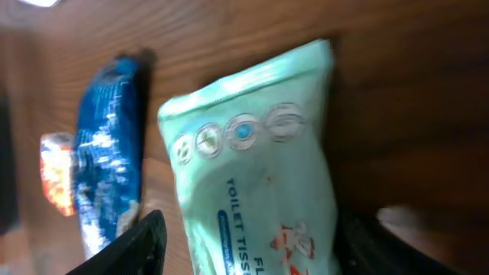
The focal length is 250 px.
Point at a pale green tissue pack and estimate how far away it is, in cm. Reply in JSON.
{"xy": [252, 153], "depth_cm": 8.5}
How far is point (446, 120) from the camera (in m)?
0.074
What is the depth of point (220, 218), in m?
0.087
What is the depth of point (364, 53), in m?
0.087
